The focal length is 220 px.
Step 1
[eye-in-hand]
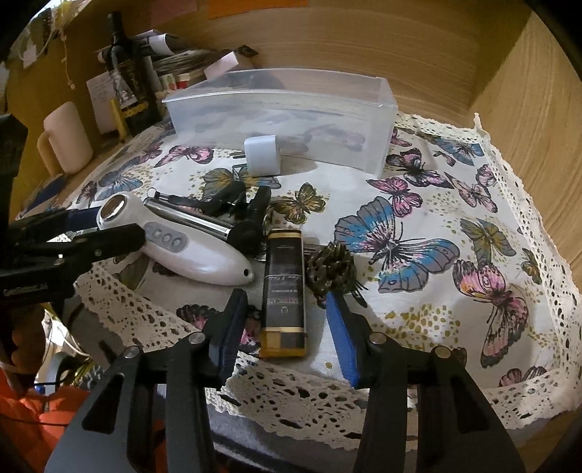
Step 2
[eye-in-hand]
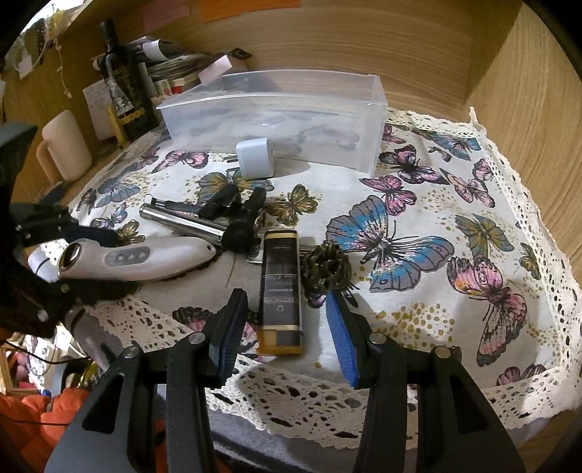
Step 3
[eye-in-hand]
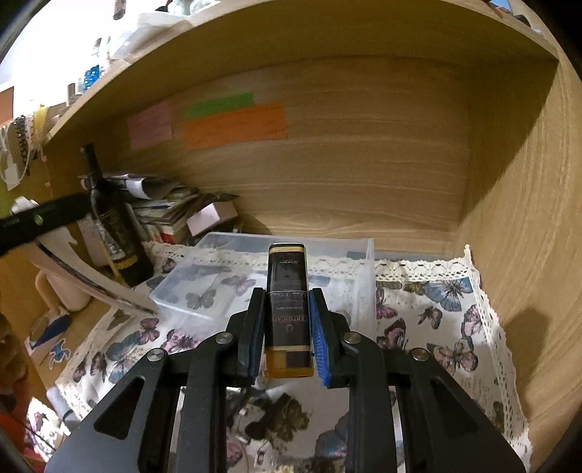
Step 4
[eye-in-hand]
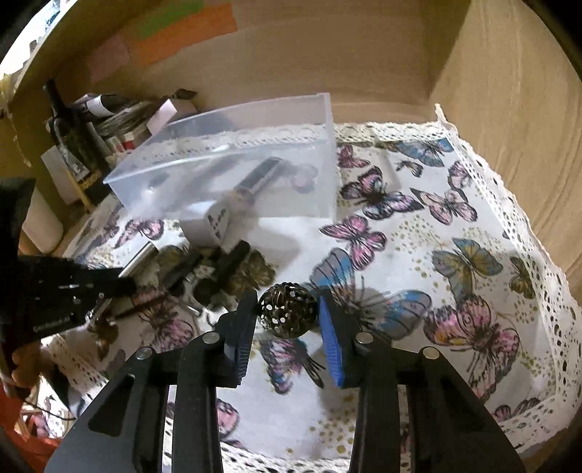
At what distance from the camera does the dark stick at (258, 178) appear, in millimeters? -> I'd estimate 172 mm.
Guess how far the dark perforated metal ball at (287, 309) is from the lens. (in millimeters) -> Depth: 103 mm.
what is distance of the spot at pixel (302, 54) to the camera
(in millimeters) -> Roughly 267 mm.
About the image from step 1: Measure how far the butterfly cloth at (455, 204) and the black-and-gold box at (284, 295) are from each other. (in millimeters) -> I get 188 mm.
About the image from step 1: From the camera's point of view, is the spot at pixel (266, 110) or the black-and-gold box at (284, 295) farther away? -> The spot at pixel (266, 110), it's more distant.
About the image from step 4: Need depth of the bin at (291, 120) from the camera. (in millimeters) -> Roughly 288 mm.
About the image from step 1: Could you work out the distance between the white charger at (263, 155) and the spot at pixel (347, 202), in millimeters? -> approx 83 mm
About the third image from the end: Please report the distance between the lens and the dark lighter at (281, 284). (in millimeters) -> Estimated at 119 mm.
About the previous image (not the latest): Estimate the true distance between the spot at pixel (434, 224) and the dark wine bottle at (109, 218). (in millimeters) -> My estimate is 570 mm.
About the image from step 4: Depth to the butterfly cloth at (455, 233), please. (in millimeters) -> 159 mm from the camera.
